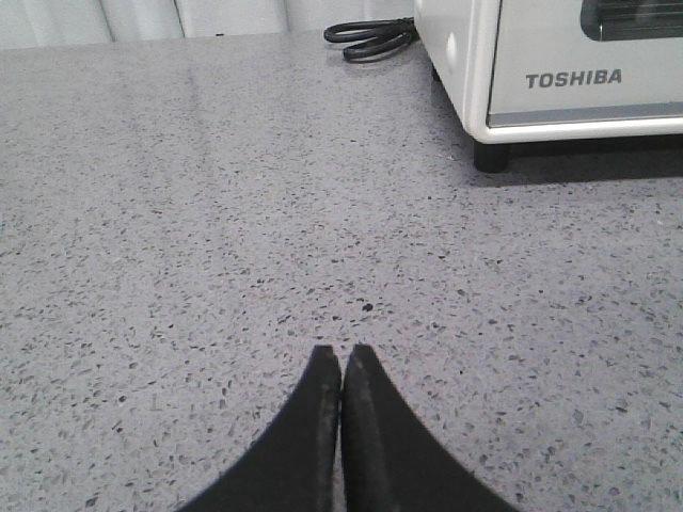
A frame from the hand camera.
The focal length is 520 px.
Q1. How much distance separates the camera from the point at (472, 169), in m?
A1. 0.279 meters

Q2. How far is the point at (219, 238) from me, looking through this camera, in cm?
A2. 24.3 centimeters

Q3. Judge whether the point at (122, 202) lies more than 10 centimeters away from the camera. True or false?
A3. True

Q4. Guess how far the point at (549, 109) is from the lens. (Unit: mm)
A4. 237 millimeters

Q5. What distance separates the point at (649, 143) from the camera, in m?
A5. 0.285 meters

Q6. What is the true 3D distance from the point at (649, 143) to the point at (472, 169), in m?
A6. 0.097 meters

